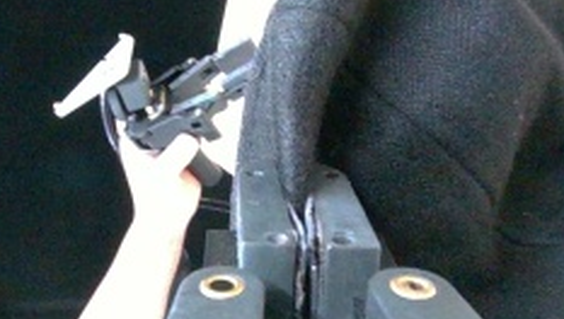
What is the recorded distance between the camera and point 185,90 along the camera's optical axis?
48.2 cm

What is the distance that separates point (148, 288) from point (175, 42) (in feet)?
2.943

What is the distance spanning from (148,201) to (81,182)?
0.905 metres

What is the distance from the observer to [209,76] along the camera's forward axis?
0.487 metres

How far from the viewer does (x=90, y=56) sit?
47.91 inches

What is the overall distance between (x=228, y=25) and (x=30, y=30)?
2.313 ft

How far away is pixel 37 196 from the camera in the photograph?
1270 millimetres

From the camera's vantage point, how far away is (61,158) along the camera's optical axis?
4.148 feet

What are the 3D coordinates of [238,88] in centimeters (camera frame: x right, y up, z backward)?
(-3.8, 6.2, -45.6)

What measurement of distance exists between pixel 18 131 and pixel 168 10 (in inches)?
18.08

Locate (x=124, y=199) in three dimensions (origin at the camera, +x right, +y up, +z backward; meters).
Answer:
(-0.420, -0.107, -1.373)

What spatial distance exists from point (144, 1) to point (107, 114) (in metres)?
0.839

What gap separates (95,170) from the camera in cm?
131.3

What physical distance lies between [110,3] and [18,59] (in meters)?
0.244

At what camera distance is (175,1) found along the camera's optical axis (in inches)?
49.67

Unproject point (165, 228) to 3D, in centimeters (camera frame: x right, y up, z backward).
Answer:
(-11.4, -6.8, -50.8)

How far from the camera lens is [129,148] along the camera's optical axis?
46.9cm

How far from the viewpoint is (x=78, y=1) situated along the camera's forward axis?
1.164 m
